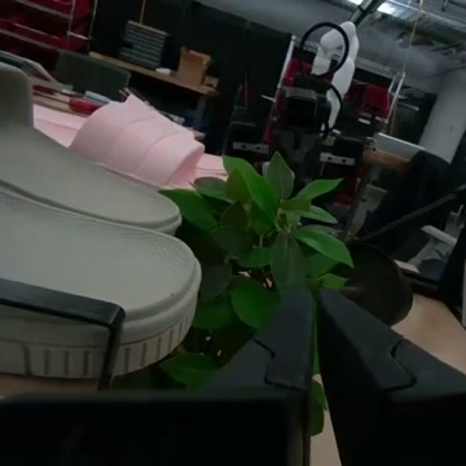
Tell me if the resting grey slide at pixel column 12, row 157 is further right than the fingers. Nope
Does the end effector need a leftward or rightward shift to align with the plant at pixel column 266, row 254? Left
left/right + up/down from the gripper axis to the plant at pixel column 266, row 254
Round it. Left 2 centimeters, then down 5 centimeters
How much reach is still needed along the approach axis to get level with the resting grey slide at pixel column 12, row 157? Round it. 16 centimeters
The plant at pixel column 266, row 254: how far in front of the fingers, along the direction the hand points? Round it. 15 centimeters
